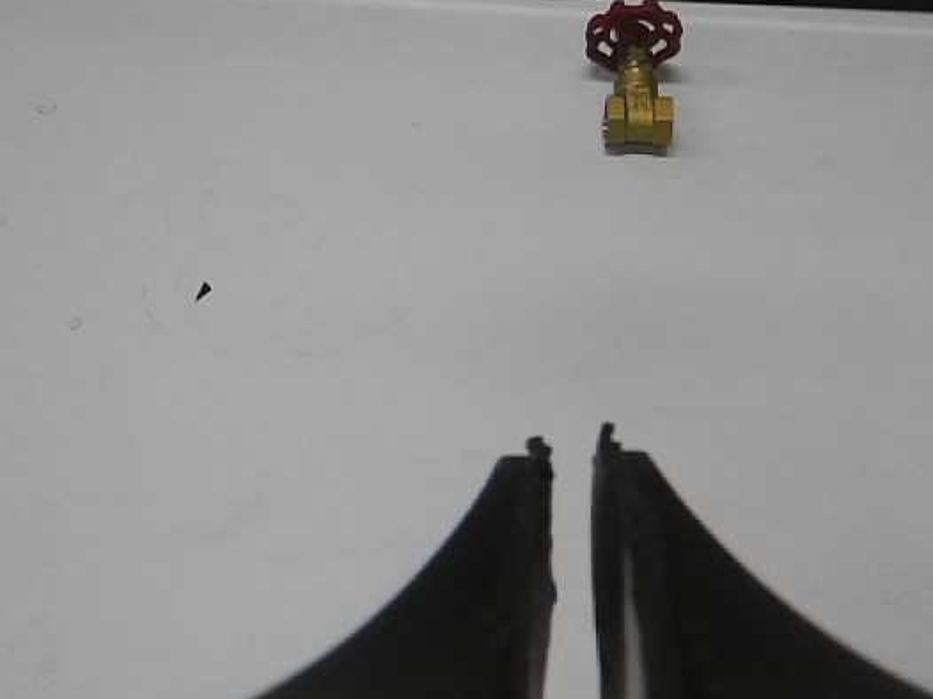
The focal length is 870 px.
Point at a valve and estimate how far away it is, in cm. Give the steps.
Location: (632, 38)
Opposite edges: (635, 4), (635, 141)
Size in the image = 141 - 4 = 137 px
Physical size ~ 7.2 cm
Depth = focal length * physical size / size in the image = 870 * 7.2 / 137 = 45.7 cm
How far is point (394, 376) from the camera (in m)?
0.361
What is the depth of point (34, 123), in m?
0.436
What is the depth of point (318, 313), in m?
0.378
